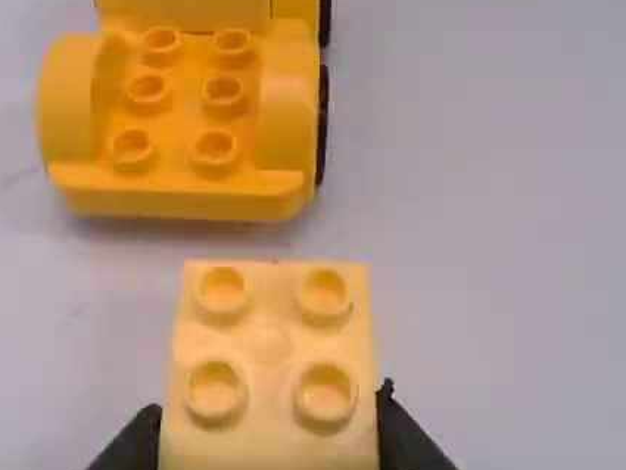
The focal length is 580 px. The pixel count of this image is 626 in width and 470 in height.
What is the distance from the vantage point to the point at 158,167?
111 millimetres

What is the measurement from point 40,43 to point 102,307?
9.0 cm

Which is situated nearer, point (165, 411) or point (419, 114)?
point (165, 411)

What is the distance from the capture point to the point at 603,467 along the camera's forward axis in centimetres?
10.4

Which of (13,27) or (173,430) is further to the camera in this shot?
(13,27)

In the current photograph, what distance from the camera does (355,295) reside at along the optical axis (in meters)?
0.10

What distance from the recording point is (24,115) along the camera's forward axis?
14.3 cm

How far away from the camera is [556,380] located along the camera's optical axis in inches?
4.41

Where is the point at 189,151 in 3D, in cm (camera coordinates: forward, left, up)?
(11.2, 2.5, 1.7)

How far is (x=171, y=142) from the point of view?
114 mm

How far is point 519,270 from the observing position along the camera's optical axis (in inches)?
4.93

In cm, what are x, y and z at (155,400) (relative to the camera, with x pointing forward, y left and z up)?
(10.5, 2.9, -3.1)

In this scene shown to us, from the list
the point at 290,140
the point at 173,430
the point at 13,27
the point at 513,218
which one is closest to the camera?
the point at 173,430

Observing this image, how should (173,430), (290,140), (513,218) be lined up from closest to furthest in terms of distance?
(173,430) < (290,140) < (513,218)

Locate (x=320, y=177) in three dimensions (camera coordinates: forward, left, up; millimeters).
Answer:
(129, -1, 13)

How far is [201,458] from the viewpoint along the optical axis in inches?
3.21

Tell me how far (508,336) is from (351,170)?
0.167 ft

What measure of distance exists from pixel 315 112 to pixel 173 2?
48 mm

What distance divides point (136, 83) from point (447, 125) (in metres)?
0.08

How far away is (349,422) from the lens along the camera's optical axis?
85mm

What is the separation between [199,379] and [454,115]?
0.10 meters

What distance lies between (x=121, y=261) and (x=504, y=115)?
0.10 m

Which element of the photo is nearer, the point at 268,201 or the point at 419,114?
the point at 268,201
